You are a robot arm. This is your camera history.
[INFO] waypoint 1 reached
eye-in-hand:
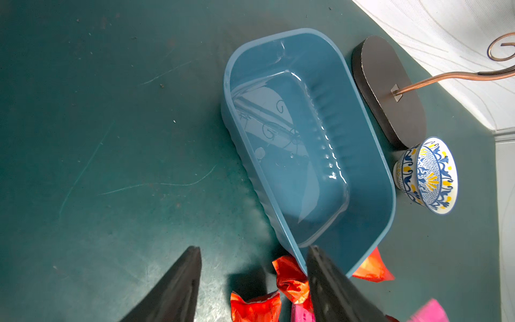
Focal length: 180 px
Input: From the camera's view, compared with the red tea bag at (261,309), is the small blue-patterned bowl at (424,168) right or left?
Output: right
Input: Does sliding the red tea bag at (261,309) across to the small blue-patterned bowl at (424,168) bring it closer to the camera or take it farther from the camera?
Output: farther
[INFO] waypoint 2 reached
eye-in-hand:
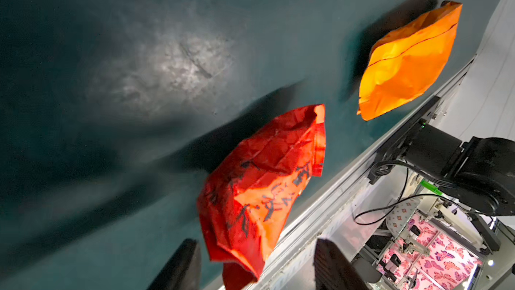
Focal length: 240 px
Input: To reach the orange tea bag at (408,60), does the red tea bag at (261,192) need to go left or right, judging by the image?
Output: right
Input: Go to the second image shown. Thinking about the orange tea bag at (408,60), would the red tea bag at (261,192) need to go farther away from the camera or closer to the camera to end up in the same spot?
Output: farther
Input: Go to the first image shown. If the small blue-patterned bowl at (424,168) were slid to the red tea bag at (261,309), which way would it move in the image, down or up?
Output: down
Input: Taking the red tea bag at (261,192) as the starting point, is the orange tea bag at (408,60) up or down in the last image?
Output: up
